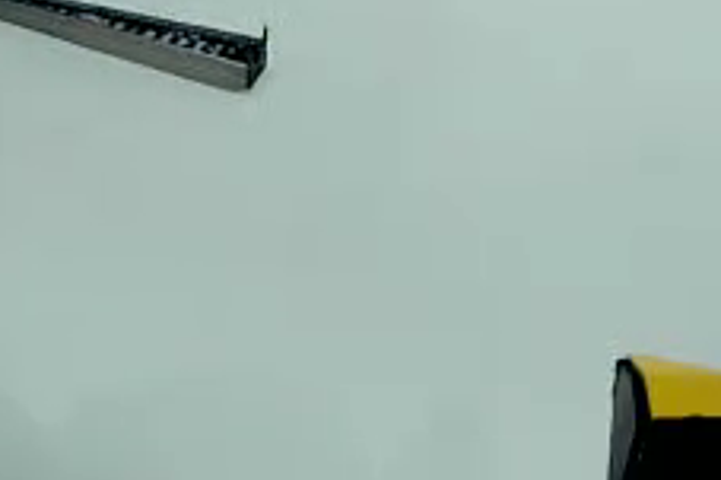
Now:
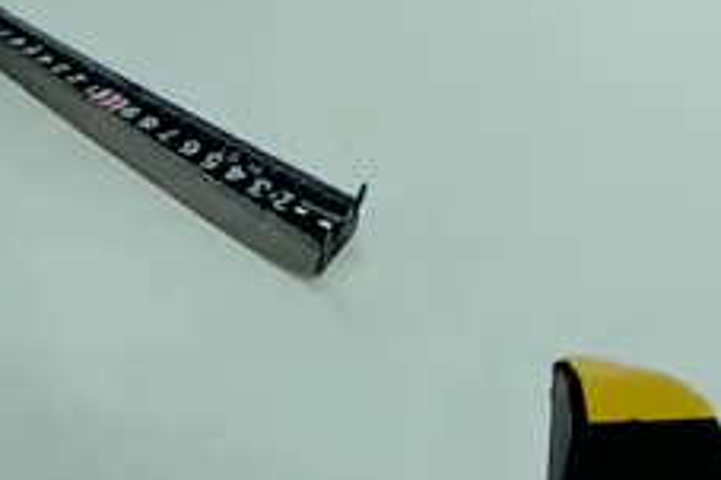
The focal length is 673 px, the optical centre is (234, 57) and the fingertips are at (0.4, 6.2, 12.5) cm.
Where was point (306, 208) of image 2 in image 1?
[231, 51]
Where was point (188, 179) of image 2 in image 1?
[152, 51]
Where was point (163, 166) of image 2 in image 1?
[131, 50]
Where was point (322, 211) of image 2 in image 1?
[241, 51]
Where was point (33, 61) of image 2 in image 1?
[28, 10]
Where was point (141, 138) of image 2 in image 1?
[114, 36]
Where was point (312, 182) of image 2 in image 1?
[233, 36]
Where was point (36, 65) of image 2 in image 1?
[32, 11]
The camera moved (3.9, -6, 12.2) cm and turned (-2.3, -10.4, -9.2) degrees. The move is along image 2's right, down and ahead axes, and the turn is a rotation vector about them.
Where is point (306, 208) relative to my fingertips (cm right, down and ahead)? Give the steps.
In image 1: (231, 51)
Lens distortion: small
Corrected for the turn = (231, 51) rotated by (2.3, 10.4, 9.2) degrees = (357, 33)
Shift in y = 33 - 208 = -175 px
Pixels from centre = 33 - 57 = -24 px
Depth = (focal length * move down - pixels from centre * move ahead) / shift = (673 * (-6) - (-24) * 12.2) / (-175) = (-4038 - (-292.8)) / (-175) = -3745.2 / (-175) = 21.4 cm
Right of the camera = (x - centre x) * depth / focal length = (306 - 234) * 21.4 / 673 = 2.3 cm
Down from the camera = (y - centre y) * depth / focal length = (208 - 57) * 21.4 / 673 = 4.8 cm
From the fingertips = (right, down, depth) - fingertips = (2.3, 4.8, 21.4) - (0.4, 6.2, 12.5) = (1.9, -1.4, 8.9) cm
Is that point where the fingertips would close? no
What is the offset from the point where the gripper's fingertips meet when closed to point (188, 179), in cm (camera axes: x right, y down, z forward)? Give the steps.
In image 1: (152, 51)
Lens distortion: small
Corrected for the turn = (152, 51) rotated by (2.3, 10.4, 9.2) degrees = (278, 21)
Shift in y = 21 - 179 = -158 px
Pixels from centre = 21 - 57 = -36 px
Depth = (focal length * move down - pixels from centre * move ahead) / shift = (673 * (-6) - (-36) * 12.2) / (-158) = (-4038 - (-439.2)) / (-158) = -3598.8 / (-158) = 22.8 cm
Right of the camera = (x - centre x) * depth / focal length = (188 - 234) * 22.8 / 673 = -1.6 cm
Down from the camera = (y - centre y) * depth / focal length = (179 - 57) * 22.8 / 673 = 4.1 cm
From the fingertips = (right, down, depth) - fingertips = (-1.6, 4.1, 22.8) - (0.4, 6.2, 12.5) = (-2.0, -2.1, 10.3) cm
Is that point where the fingertips would close? no
